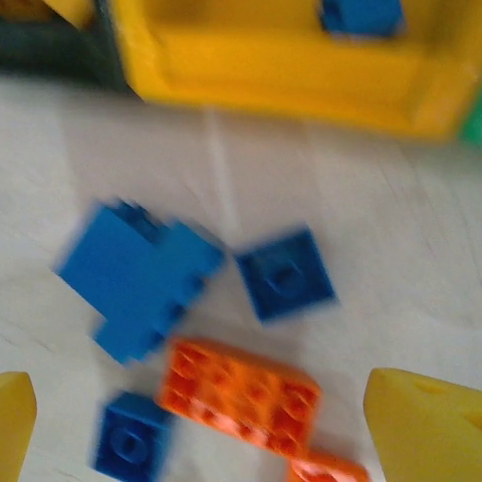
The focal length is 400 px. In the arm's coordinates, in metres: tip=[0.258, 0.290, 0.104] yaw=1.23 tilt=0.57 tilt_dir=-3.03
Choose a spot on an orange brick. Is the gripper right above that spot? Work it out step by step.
Orange brick: at (258, 399)
Where the gripper would land: (251, 327)
Offset right in the picture ≈ 0.005 m
Offset up in the picture ≈ -0.026 m
Picture right, in the arm's axes = (cos(yaw), sin(yaw)) = (cos(1.23), sin(1.23)) = (0.334, 0.942)
Picture up, in the arm's axes = (-sin(yaw), cos(yaw)) = (-0.942, 0.334)
Move = offset right × picture right + offset up × picture up = 0.005 × (0.334, 0.942) + (-0.026) × (-0.942, 0.334) = (0.026, -0.004) m
Target = tip + move = (0.258, 0.290) + (0.026, -0.004) = (0.284, 0.286) m
Length of the move = √(0.026² + (-0.004)²) = 0.026 m
Lined up (within 0.02 m)? 0.026 ≥ 0.02, so no
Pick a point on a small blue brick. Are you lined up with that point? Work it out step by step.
Small blue brick: at (284, 276)
Where the gripper would land: (251, 327)
Offset right in the picture ≈ 0.016 m
Offset up in the picture ≈ 0.024 m
Picture right, in the arm's axes = (cos(yaw), sin(yaw)) = (cos(1.23), sin(1.23)) = (0.334, 0.942)
Picture up, in the arm's axes = (-sin(yaw), cos(yaw)) = (-0.942, 0.334)
Move = offset right × picture right + offset up × picture up = 0.016 × (0.334, 0.942) + 0.024 × (-0.942, 0.334) = (-0.017, 0.023) m
Target = tip + move = (0.258, 0.290) + (-0.017, 0.023) = (0.241, 0.313) m
Length of the move = √((-0.017)² + 0.023²) = 0.029 m
Lined up (within 0.02 m)? 0.029 ≥ 0.02, so no
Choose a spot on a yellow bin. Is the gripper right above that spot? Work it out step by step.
Yellow bin: at (258, 55)
Where the gripper would land: (251, 327)
Offset right in the picture ≈ 0.012 m
Offset up in the picture ≈ 0.102 m
Picture right, in the arm's axes = (cos(yaw), sin(yaw)) = (cos(1.23), sin(1.23)) = (0.334, 0.942)
Picture up, in the arm's axes = (-sin(yaw), cos(yaw)) = (-0.942, 0.334)
Move = offset right × picture right + offset up × picture up = 0.012 × (0.334, 0.942) + 0.102 × (-0.942, 0.334) = (-0.092, 0.045) m
Target = tip + move = (0.258, 0.290) + (-0.092, 0.045) = (0.166, 0.335) m
Length of the move = √((-0.092)² + 0.045²) = 0.102 m
Lined up (within 0.02 m)? 0.102 ≥ 0.02, so no
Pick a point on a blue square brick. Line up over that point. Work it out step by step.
Blue square brick: at (353, 17)
Where the gripper would land: (251, 327)
Offset right in the picture ≈ 0.043 m
Offset up in the picture ≈ 0.114 m
Picture right, in the arm's axes = (cos(yaw), sin(yaw)) = (cos(1.23), sin(1.23)) = (0.334, 0.942)
Picture up, in the arm's axes = (-sin(yaw), cos(yaw)) = (-0.942, 0.334)
Move = offset right × picture right + offset up × picture up = 0.043 × (0.334, 0.942) + 0.114 × (-0.942, 0.334) = (-0.093, 0.079) m
Target = tip + move = (0.258, 0.290) + (-0.093, 0.079) = (0.165, 0.369) m
Length of the move = √((-0.093)² + 0.079²) = 0.122 m
Lined up before moving (within 0.02 m)? 0.122 ≥ 0.02, so no
